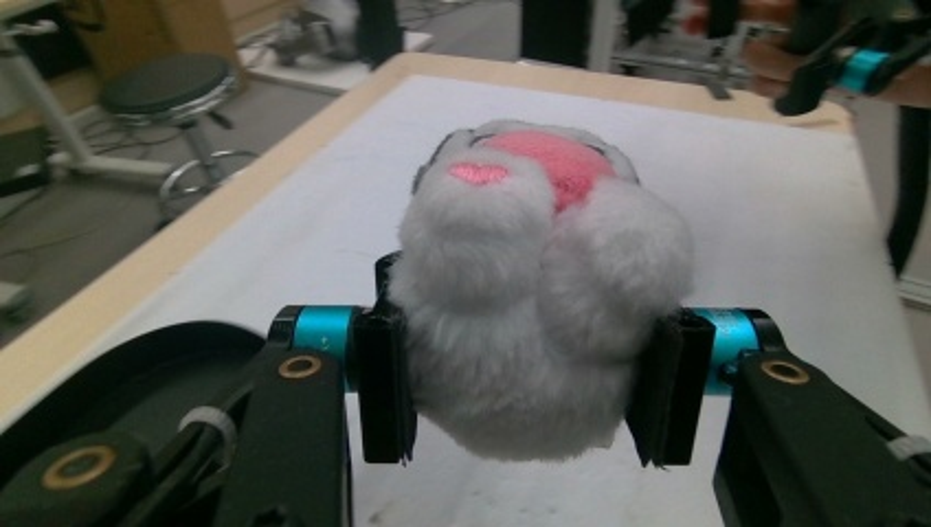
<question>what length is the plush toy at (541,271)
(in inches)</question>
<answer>2.5 in.</answer>
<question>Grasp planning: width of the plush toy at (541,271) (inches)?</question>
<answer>1.8 in.</answer>
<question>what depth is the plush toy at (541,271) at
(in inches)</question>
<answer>3.0 in.</answer>
